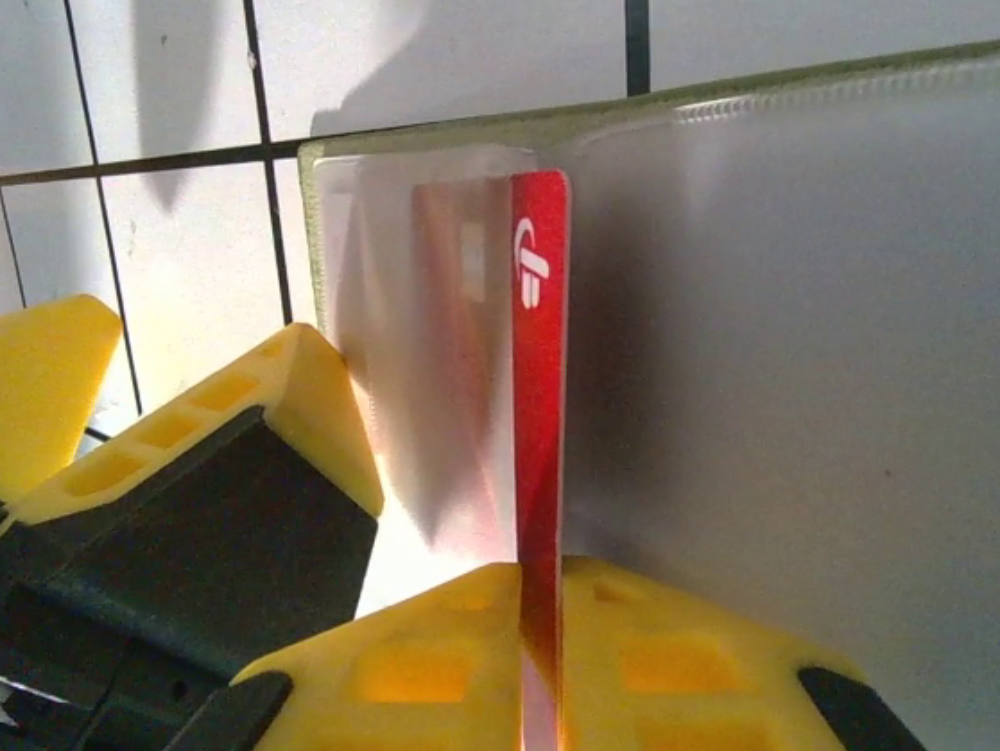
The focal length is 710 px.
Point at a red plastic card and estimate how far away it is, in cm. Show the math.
Pixel: (538, 348)
Edge pixels: (540, 172), (540, 671)
Apparent size = 671 - 172 = 499 px
Actual size ≈ 5.9 cm
Distance = focal length × actual size / apparent size = 710 × 5.9 / 499 = 8.4 cm
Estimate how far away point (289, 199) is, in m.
0.165
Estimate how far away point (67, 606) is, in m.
0.094
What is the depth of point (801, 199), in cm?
9.3
